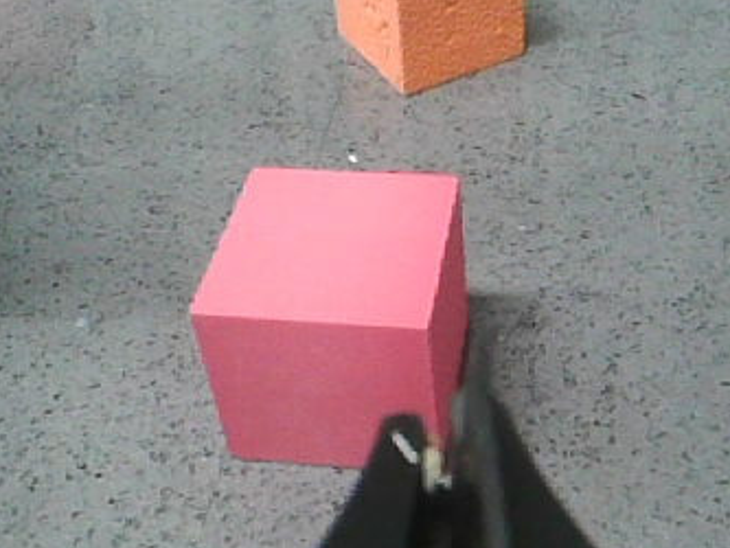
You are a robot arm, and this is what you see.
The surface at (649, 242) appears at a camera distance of 36.4 centimeters.
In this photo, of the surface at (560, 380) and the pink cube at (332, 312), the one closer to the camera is the pink cube at (332, 312).
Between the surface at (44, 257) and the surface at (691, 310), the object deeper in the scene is the surface at (44, 257).
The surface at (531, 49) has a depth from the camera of 46.0 centimeters.
